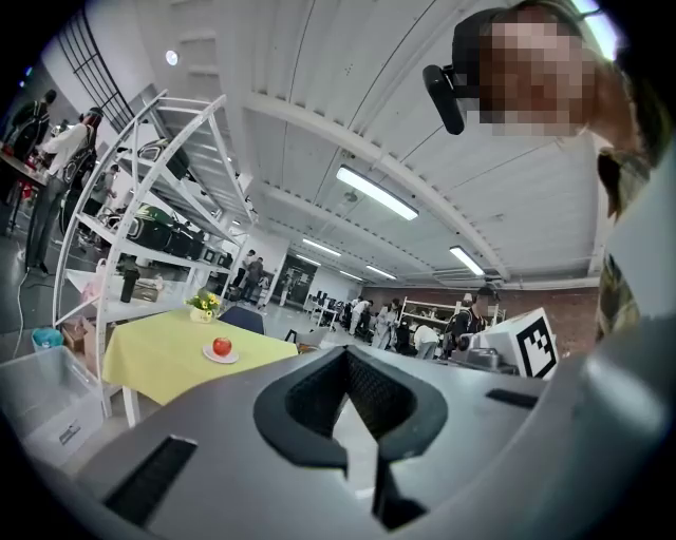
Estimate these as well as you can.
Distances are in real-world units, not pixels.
Euclidean distance the spot at pixel (x=464, y=232) to the spot at pixel (x=342, y=120) = 7.6 ft
point-to-point distance the spot at pixel (x=416, y=265)–the apple at (x=222, y=346) = 14.8 ft
the spot at pixel (x=412, y=242) distance to camera = 11.3 ft
